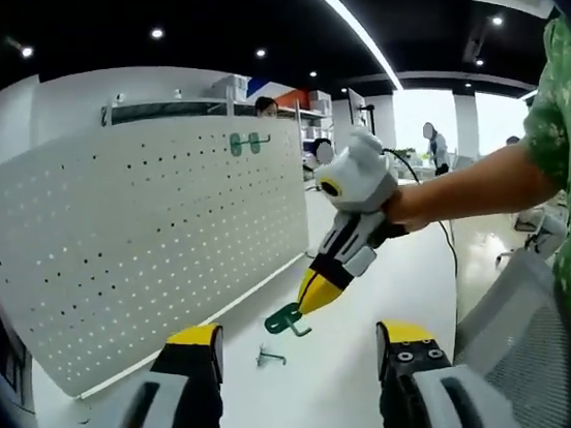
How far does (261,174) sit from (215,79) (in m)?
3.34

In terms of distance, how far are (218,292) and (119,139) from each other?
323 millimetres

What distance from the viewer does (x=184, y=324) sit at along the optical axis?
331 mm

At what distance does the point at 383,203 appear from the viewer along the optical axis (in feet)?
0.73

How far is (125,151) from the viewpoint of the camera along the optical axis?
0.24m

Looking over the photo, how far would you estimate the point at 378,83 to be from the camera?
4.52m

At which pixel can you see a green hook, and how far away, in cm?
(287, 323), 20.9 cm

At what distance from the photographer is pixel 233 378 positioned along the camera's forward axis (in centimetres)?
24.7

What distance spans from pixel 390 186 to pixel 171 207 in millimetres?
305

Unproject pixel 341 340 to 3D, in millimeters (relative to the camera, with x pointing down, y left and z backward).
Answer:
(204, -89, -302)

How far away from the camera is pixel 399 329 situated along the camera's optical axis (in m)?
0.09

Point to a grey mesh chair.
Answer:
(518, 332)

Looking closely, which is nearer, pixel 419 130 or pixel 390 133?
pixel 419 130

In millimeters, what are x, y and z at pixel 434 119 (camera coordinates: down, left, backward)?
(-2384, -3616, -4072)

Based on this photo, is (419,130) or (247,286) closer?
(247,286)

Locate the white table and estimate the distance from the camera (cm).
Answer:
[311, 404], 19.6 cm

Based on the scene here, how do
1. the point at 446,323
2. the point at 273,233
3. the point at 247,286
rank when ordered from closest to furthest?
the point at 446,323 → the point at 247,286 → the point at 273,233

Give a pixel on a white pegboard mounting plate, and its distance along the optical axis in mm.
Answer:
(146, 239), 278 mm

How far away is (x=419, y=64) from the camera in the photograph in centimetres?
307.1

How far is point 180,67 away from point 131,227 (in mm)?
3254

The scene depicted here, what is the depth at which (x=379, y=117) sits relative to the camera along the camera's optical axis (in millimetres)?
4931
